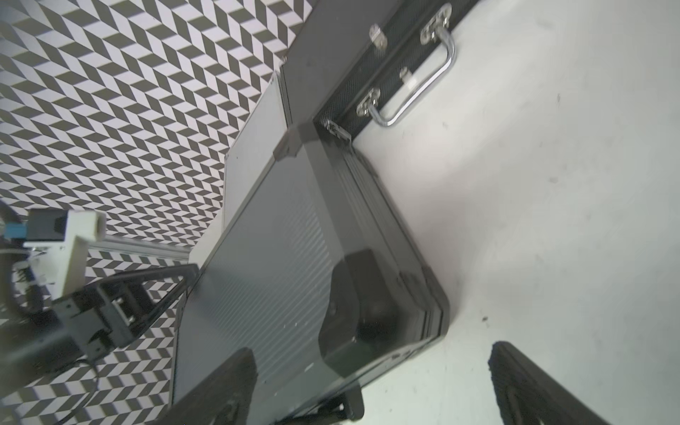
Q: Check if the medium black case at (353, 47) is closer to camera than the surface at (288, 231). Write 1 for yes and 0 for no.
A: 0
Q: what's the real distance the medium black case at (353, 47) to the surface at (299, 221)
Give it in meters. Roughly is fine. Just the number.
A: 0.20
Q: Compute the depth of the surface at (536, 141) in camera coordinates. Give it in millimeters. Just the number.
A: 172
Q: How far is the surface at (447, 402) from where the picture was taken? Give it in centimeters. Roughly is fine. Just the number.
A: 17
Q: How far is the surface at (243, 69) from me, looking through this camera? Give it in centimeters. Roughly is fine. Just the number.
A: 49
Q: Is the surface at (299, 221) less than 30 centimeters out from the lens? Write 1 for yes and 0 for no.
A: 1
